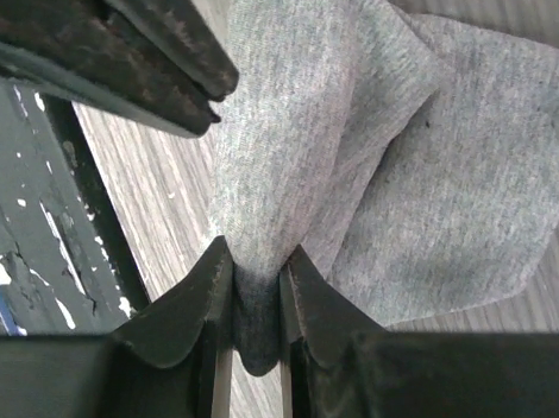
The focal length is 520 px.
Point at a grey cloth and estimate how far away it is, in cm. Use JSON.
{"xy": [409, 131], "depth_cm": 14.4}
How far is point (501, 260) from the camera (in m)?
0.147
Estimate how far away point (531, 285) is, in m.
0.153
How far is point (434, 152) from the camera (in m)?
0.144
